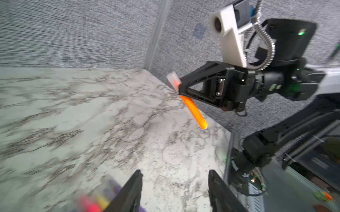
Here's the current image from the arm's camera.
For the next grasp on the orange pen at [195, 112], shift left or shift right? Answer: right
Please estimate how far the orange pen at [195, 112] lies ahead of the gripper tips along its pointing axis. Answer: approximately 12.7 cm
